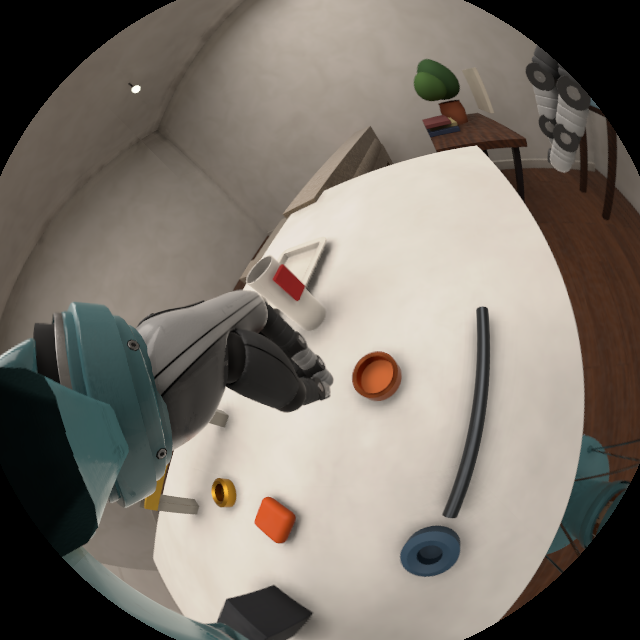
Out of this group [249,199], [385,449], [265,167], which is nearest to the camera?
[385,449]

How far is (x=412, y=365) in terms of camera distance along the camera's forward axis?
237 mm

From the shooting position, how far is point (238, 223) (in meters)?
3.34

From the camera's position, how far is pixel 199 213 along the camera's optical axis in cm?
275.3

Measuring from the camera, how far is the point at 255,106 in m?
1.57

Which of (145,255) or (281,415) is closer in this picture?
(281,415)

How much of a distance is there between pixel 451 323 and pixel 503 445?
16.0cm

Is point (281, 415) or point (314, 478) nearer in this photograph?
point (314, 478)

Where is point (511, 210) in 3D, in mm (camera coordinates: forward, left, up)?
(233, -347, 199)

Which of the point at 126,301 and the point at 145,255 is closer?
the point at 126,301

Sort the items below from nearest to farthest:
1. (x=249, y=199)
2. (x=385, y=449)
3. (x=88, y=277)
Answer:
(x=385, y=449) < (x=88, y=277) < (x=249, y=199)

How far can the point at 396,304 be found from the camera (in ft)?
0.98

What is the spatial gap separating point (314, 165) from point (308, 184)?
1887 mm

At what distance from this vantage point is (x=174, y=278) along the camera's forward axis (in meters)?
2.53

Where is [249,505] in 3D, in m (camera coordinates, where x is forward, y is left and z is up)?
(0.239, 0.116, -0.305)

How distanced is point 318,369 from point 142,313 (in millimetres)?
3142

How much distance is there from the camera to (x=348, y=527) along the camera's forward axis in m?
0.16

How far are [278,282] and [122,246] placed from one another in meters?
3.21

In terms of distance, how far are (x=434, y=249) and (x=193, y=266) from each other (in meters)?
3.32

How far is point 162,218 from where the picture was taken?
2284mm

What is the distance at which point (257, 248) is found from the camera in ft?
12.09

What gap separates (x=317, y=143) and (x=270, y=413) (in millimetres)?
2861

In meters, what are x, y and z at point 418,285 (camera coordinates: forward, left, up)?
(0.291, -0.148, 0.052)
